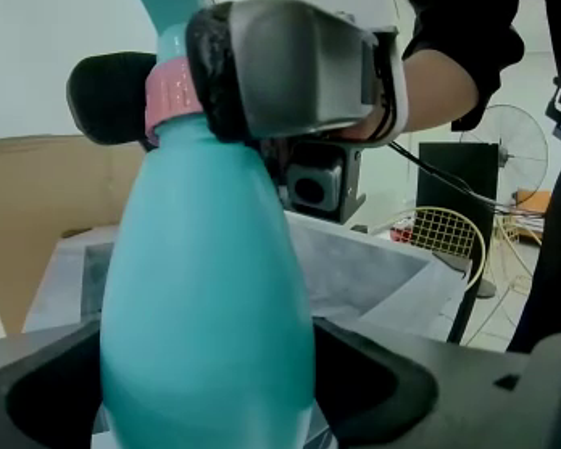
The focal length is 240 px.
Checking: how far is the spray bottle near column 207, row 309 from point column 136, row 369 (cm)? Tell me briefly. It's about 3.3cm.
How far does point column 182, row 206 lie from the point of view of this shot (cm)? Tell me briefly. I'd estimate 7.0cm.
